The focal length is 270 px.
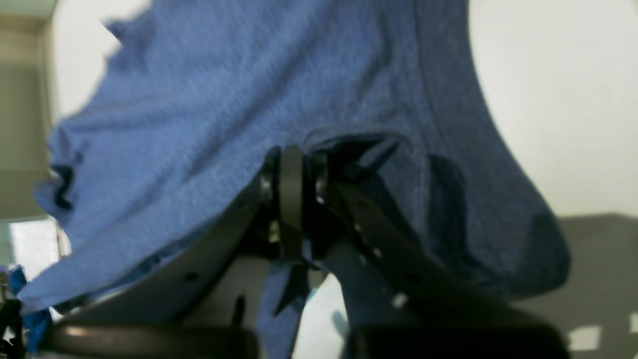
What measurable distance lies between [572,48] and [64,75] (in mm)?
695

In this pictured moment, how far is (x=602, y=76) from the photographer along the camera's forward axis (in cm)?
9.4

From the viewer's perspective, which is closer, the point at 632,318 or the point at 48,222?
the point at 632,318

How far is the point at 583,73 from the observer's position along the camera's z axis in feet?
0.32

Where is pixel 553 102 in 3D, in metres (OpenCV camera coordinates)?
(0.089, -0.029, 0.102)

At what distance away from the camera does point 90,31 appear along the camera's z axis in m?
0.40

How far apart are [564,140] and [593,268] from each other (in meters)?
0.05

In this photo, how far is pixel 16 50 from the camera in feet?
1.89

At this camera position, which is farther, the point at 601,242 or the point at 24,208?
the point at 24,208

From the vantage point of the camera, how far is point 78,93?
1.441ft

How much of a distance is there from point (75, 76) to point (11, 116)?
0.25m

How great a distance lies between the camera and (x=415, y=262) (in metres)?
0.06

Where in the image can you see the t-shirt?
(239,99)

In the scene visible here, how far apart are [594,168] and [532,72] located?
0.04m

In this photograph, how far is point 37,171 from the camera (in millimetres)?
559

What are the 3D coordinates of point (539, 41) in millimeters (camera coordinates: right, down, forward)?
(85, -54, 105)

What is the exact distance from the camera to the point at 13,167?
1.751ft

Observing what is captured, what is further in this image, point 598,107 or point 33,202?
point 33,202
